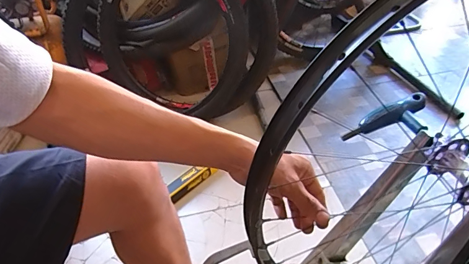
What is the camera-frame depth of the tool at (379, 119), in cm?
56.5
